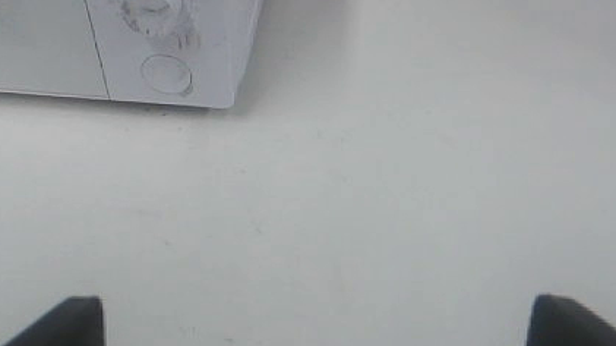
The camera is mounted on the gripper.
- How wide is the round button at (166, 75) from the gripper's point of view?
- 1.3 inches
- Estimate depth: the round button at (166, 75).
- 20.5 inches
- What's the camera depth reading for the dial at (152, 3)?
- 17.9 inches
